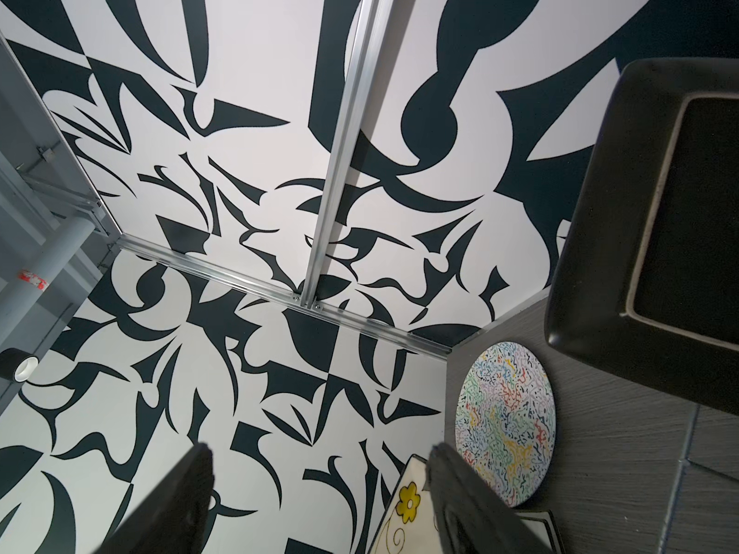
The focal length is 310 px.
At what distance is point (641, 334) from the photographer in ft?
0.71

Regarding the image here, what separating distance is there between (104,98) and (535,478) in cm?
84.3

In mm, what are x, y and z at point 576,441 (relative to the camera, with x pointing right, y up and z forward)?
(262, -200, 446)

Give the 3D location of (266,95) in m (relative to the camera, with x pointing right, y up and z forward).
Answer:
(-0.143, 0.234, 0.412)

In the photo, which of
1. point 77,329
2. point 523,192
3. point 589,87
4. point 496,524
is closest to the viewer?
point 496,524

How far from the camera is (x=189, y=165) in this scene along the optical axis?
0.53 meters

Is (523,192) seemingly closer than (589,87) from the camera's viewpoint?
No

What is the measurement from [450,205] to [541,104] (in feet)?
0.55

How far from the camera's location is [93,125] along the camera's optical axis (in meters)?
0.48

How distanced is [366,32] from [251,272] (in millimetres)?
606

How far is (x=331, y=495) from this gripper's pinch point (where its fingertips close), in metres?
0.70

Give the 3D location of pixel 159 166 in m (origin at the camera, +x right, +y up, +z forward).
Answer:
(-0.400, 0.198, 0.538)

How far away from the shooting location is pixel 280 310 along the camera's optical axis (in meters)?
0.82

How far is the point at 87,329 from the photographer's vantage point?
0.65 metres

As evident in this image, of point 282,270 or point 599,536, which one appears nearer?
point 599,536

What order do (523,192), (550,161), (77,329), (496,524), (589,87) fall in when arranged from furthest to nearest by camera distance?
1. (77,329)
2. (523,192)
3. (550,161)
4. (589,87)
5. (496,524)

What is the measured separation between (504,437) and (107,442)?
770 mm

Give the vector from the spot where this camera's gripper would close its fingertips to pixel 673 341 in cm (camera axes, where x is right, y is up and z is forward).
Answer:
(19.1, 1.6, 12.0)

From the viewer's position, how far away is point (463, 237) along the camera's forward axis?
570 millimetres

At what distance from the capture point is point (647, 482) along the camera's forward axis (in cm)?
36.3

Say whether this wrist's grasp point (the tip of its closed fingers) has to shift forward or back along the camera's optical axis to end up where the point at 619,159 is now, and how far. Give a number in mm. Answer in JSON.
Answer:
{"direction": "forward", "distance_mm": 143}

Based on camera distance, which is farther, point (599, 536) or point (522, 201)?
point (522, 201)

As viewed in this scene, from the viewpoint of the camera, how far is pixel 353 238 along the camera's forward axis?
2.042 feet

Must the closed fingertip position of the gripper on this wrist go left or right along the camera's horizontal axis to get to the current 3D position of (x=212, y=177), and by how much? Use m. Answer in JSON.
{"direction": "left", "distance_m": 0.278}

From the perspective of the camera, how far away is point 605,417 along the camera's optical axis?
0.42 m

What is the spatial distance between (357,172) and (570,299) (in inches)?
13.86

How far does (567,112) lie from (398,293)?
0.44 m
